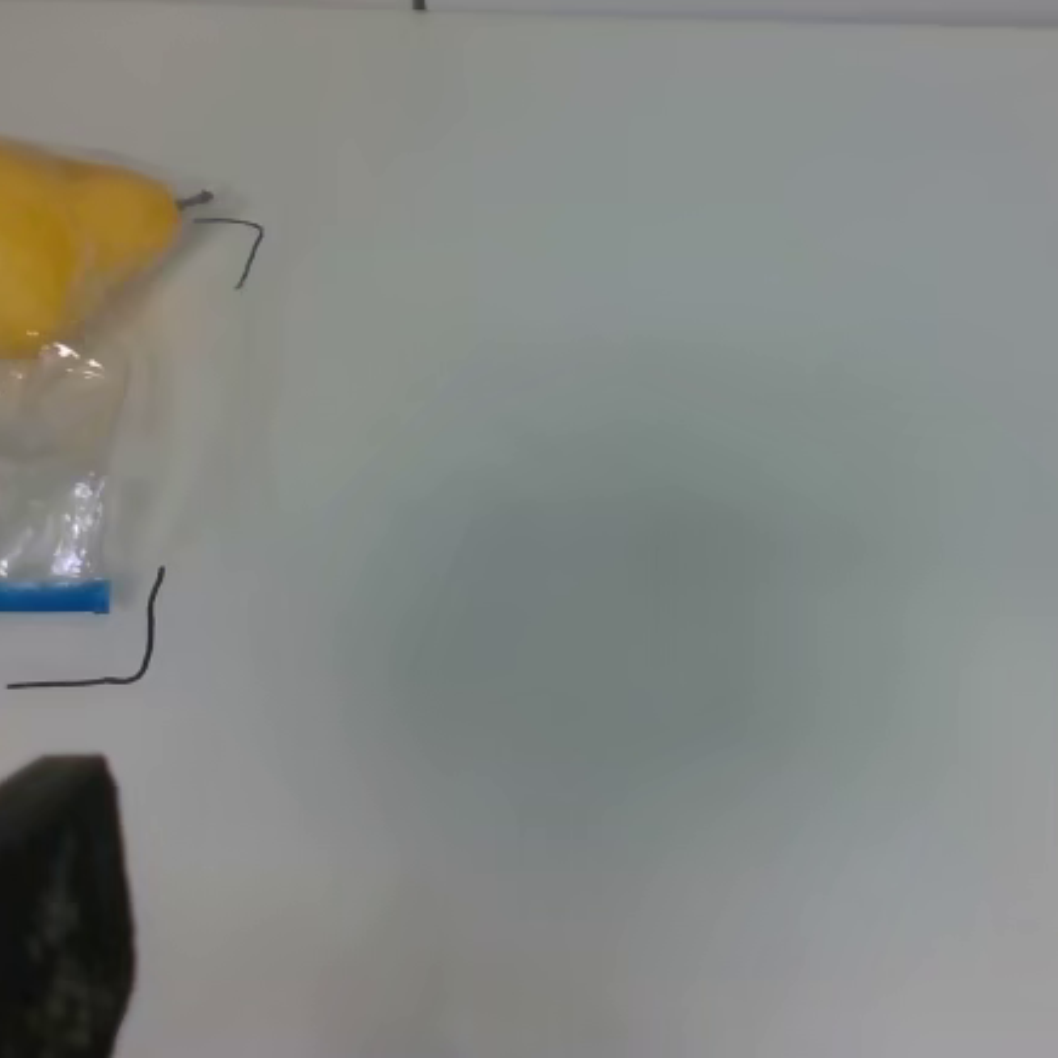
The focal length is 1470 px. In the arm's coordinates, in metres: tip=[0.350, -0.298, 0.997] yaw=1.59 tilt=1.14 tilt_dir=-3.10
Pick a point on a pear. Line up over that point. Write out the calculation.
Pear: pixel (15, 234)
Where the gripper would land: below the picture
Gap right in the picture ≈ -0.208 m
Gap up in the picture ≈ 0.340 m
Picture right, in the arm's axes = (cos(yaw), sin(yaw)) = (cos(1.59), sin(1.59)) = (-0.019, 1.000)
Picture up, in the arm's axes = (-sin(yaw), cos(yaw)) = (-1.000, -0.019)
Move = gap right × picture right + gap up × picture up = -0.208 × (-0.019, 1.000) + 0.340 × (-1.000, -0.019) = (-0.336, -0.214) m
Target = tip + move = (0.350, -0.298) + (-0.336, -0.214) = (0.014, -0.512) m
Distance to move = √((-0.336)² + (-0.214)²) = 0.398 m
Lined up already (within 0.02 m)? 0.398 ≥ 0.02, so no
